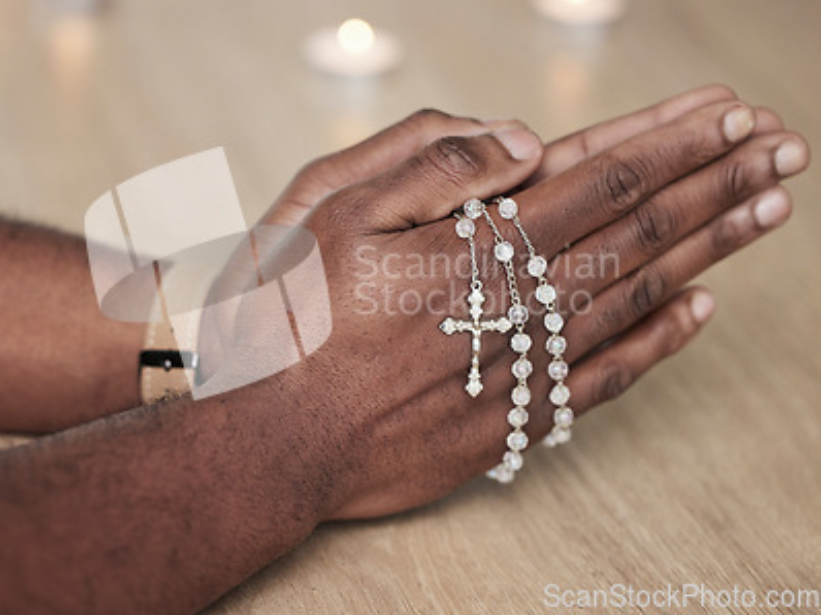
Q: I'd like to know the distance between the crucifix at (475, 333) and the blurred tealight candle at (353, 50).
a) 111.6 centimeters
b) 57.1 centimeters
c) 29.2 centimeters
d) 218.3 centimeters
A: c
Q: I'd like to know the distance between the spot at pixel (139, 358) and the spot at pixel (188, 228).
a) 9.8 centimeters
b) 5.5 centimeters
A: a
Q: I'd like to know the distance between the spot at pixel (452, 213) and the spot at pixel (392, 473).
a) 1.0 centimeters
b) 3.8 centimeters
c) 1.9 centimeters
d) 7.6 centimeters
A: d
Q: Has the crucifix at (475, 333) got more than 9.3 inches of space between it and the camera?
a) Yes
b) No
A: a
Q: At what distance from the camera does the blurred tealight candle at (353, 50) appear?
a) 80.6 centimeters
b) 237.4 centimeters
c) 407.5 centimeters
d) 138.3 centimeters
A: a
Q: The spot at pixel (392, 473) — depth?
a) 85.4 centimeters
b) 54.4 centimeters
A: b
